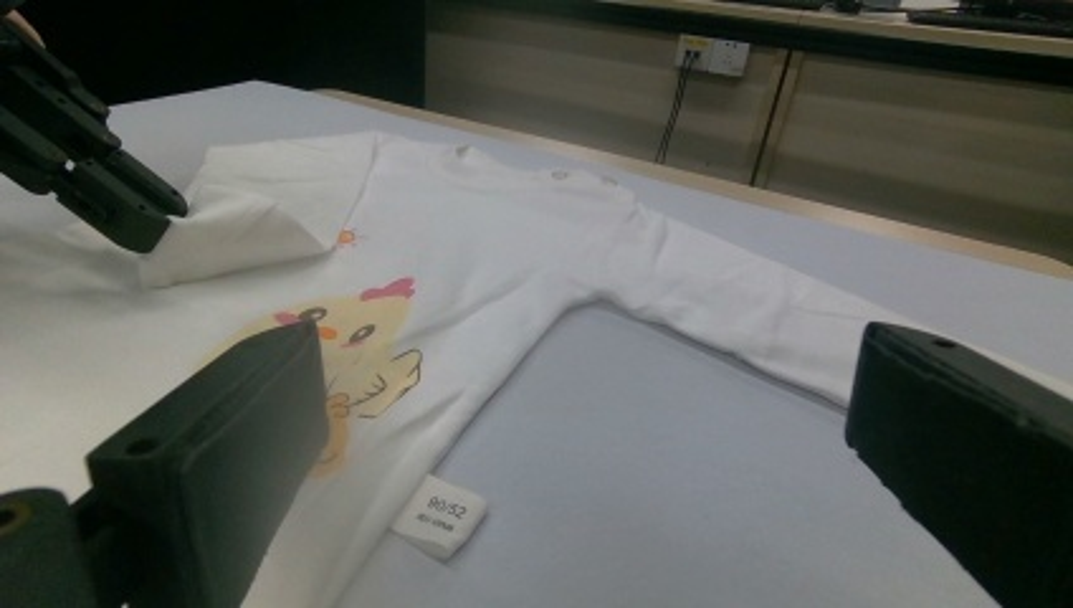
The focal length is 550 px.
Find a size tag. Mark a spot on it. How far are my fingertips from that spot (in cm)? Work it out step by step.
Where the fingertips would meet: pixel (579, 334), depth ≈ 11.2 cm
Size tag: pixel (436, 515), depth ≈ 16.8 cm
Ahead = object depth - fingertip depth = 16.8 - 11.2 = 5.6 cm
Right of the fingertips ≈ -3.9 cm
Down from the fingertips ≈ 5.9 cm
Distance = sqrt(ahead^2 + right^2 + down^2) = sqrt(5.6^2 + (-3.9)^2 + 5.9^2) = 9.0 cm
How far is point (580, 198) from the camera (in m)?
0.38
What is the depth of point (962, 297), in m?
0.31
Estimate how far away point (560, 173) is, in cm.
40.9
